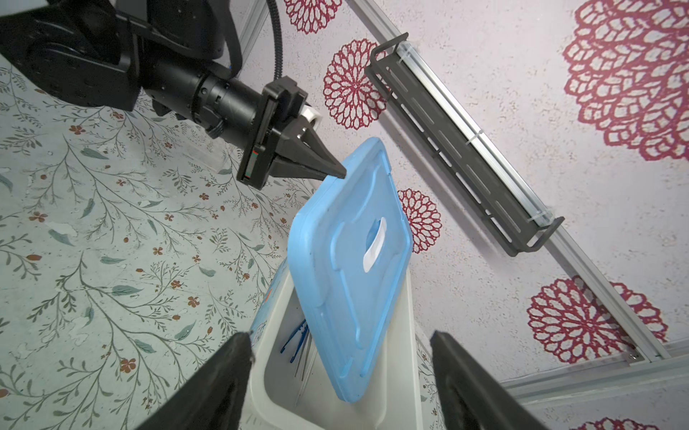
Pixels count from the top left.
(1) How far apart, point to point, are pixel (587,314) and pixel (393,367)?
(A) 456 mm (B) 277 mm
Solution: A
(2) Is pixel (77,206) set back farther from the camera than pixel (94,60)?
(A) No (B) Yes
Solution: B
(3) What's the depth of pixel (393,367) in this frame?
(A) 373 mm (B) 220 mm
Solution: A
